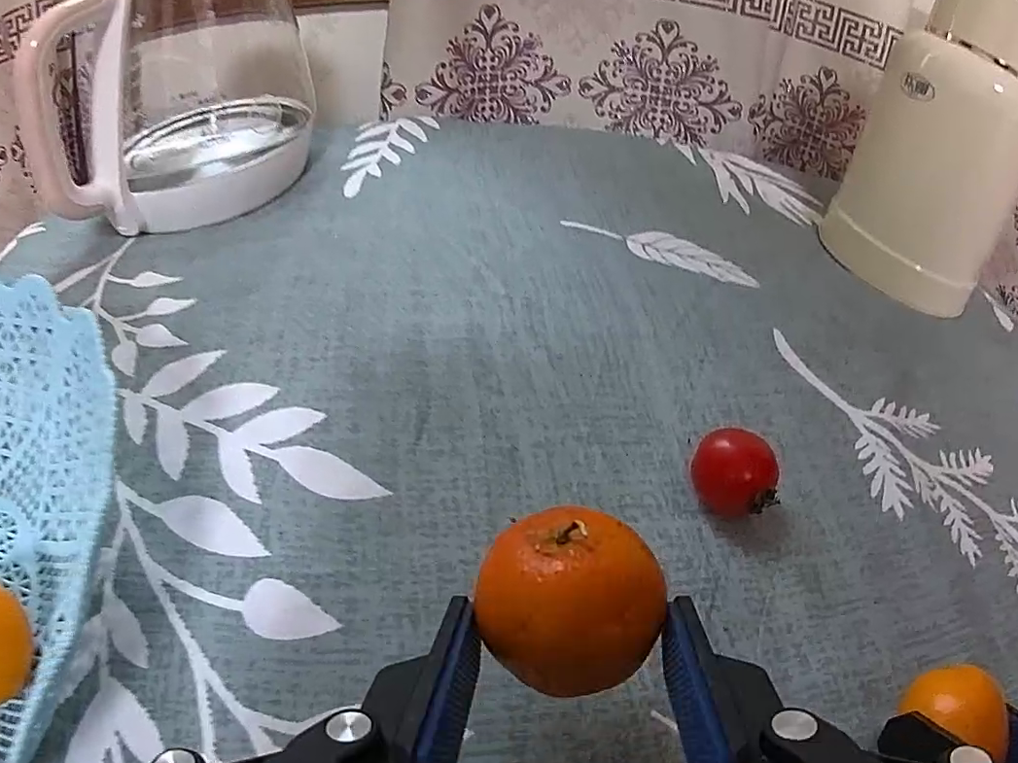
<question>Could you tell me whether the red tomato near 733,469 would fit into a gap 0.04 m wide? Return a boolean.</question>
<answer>true</answer>
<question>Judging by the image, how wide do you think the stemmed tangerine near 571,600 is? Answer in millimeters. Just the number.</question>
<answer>37</answer>
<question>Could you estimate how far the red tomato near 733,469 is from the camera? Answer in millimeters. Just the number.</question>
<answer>186</answer>
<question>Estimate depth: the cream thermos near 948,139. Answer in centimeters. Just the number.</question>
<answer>27.2</answer>
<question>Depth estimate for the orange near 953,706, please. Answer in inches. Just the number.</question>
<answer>5.1</answer>
